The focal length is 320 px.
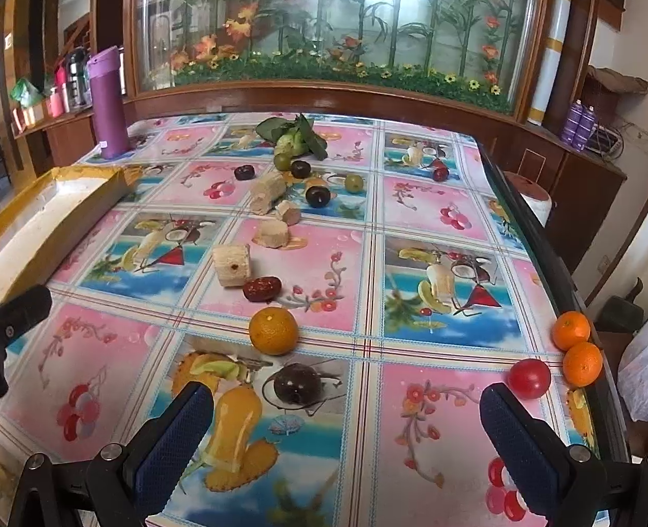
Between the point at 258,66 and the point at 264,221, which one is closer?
the point at 264,221

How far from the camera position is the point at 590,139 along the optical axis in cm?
95.6

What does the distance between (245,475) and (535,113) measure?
1691mm

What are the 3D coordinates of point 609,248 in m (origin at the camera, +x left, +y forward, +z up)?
(-1.375, 1.080, 0.111)

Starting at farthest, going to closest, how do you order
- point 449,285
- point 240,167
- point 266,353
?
point 240,167
point 449,285
point 266,353

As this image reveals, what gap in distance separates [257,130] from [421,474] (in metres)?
0.53

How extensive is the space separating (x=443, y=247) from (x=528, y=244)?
13.0 centimetres

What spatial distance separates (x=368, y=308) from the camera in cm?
24.3

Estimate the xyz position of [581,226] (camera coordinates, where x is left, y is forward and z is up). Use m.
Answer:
(-1.231, 1.162, 0.212)

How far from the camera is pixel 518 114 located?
42.55 inches

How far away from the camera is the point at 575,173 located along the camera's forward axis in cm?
101.2

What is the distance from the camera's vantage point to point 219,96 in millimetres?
1214

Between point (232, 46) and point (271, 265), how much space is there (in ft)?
4.30

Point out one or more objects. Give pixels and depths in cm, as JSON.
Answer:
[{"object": "red tomato", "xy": [530, 379], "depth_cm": 17.0}, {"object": "red date", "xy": [262, 288], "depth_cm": 23.6}, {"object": "pale cut chunk", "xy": [232, 265], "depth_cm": 23.5}, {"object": "dark round fruit", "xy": [297, 384], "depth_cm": 19.1}]

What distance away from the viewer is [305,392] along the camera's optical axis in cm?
18.7

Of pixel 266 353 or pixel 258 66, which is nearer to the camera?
pixel 266 353

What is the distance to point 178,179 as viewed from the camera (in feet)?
1.33

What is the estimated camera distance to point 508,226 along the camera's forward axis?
359 mm
